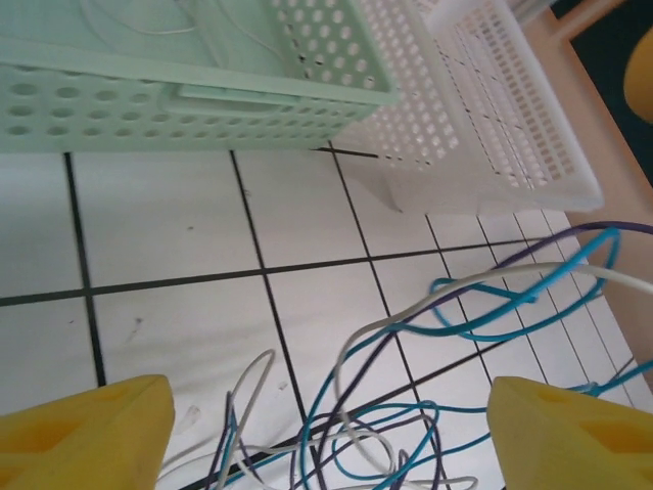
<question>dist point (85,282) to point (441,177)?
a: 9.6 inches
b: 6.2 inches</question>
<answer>a: 9.6 inches</answer>
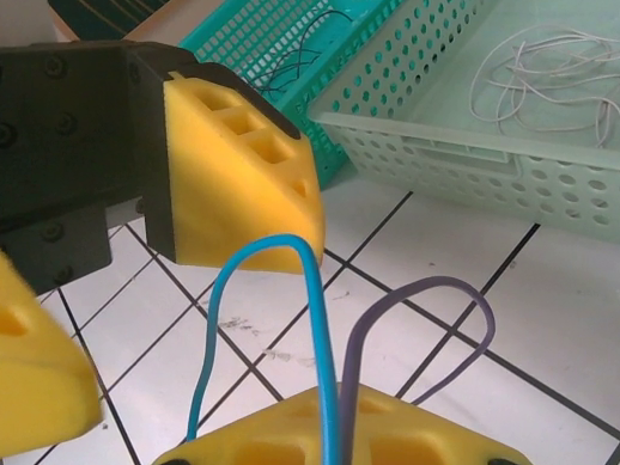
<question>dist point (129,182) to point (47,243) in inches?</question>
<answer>1.2 inches.</answer>
